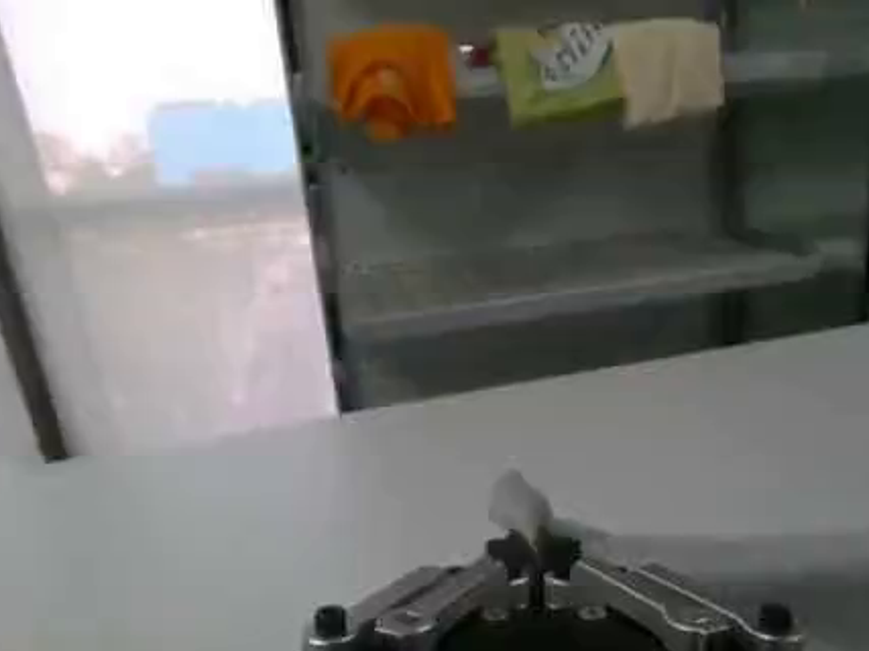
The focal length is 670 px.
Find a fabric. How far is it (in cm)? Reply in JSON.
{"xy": [391, 62], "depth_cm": 97.0}
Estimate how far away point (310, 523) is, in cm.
40.8
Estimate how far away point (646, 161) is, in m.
1.511
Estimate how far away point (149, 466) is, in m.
0.496
